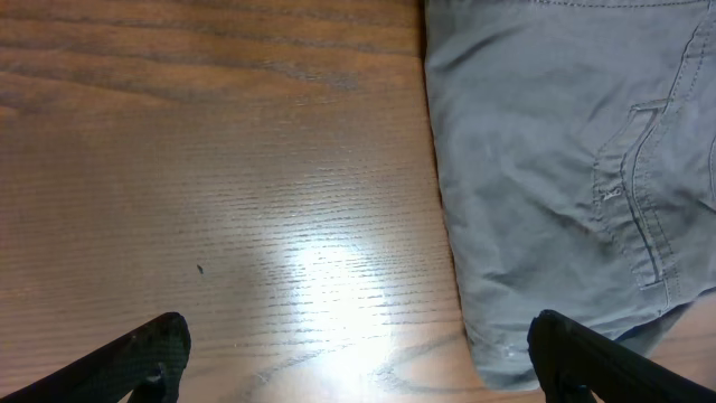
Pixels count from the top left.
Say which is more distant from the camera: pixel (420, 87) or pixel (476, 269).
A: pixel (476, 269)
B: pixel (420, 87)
A
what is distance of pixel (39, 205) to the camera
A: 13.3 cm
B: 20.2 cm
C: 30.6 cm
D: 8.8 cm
B
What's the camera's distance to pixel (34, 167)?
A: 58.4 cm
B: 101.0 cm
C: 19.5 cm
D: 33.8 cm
C
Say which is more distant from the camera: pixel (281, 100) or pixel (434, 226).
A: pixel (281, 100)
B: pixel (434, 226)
B
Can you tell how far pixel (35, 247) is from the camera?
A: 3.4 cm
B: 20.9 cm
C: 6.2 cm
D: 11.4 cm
B
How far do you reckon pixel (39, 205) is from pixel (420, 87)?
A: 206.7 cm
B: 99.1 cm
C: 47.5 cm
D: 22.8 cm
D
